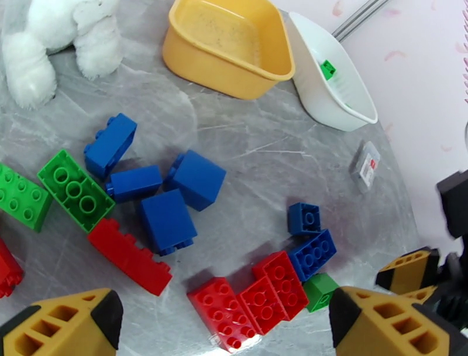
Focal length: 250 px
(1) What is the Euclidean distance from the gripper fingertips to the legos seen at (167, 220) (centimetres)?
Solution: 9.7 cm
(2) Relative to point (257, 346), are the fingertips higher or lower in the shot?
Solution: higher
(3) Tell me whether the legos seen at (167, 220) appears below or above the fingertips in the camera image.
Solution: above
